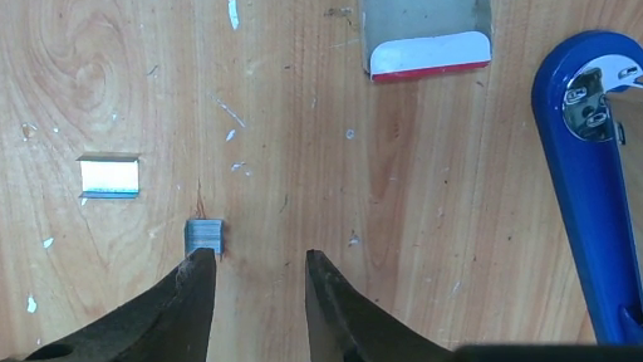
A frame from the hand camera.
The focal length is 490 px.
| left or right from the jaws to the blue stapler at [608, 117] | Right. |
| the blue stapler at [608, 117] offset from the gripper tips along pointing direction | 0.04 metres. |
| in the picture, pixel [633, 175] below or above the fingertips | Above. |
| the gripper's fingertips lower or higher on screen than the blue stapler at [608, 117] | Lower. |
